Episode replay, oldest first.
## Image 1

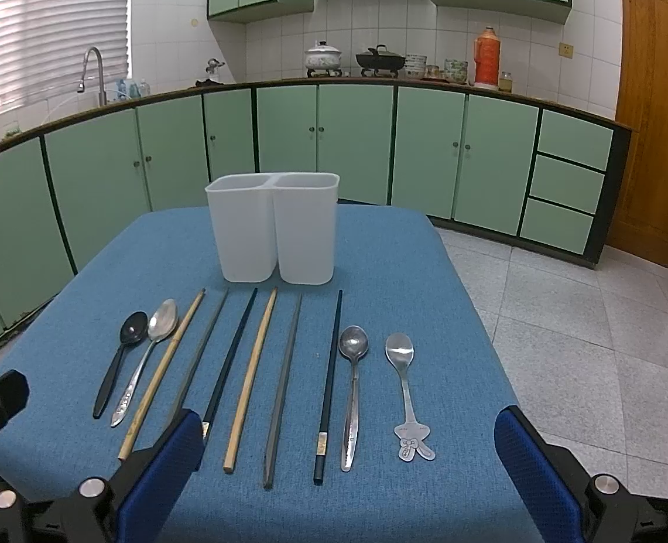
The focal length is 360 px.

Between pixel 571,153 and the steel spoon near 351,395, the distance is 169.4cm.
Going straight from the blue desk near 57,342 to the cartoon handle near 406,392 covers 39.8cm.
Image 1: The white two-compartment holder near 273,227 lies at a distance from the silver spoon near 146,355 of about 19.9cm.
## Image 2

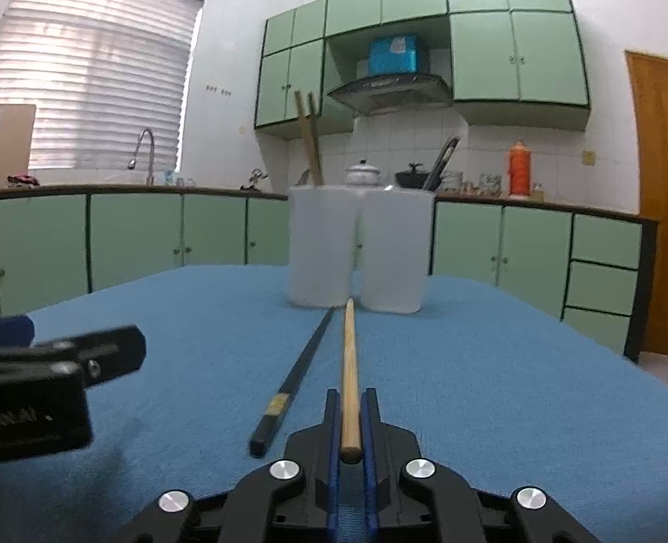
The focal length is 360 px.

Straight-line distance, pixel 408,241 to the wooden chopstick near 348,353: 19.1cm.
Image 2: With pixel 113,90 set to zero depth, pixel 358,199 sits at -128.7cm.
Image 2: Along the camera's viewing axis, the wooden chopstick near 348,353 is 18.4cm out.
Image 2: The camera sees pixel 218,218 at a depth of 181.7cm.
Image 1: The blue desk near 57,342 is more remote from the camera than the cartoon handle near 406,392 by 5.0cm.
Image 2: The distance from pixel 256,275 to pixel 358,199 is 27.0cm.
